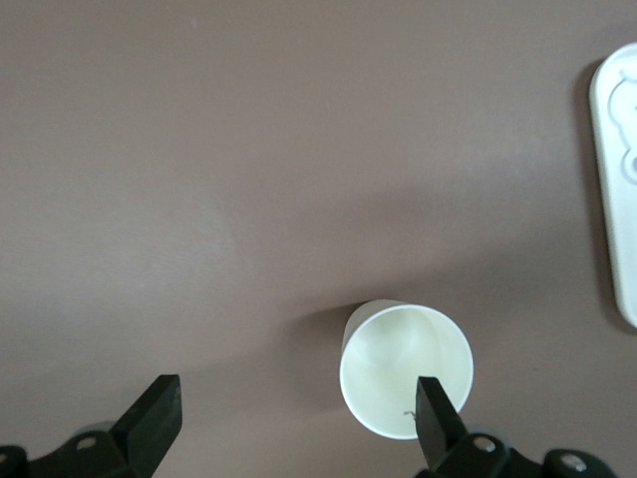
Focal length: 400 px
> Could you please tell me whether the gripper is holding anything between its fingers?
No, the gripper's fingers are open with nothing held between them.
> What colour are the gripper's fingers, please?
Black
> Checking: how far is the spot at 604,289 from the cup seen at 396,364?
approx. 18 cm
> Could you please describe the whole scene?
A white cup sits on a plain greyish-brown surface, with its open top visible and one black gripper finger overlapping its edge in the view. The other gripper finger is at the lower left, and a white object with rounded corners and a raised outline design is partly visible at the right edge.
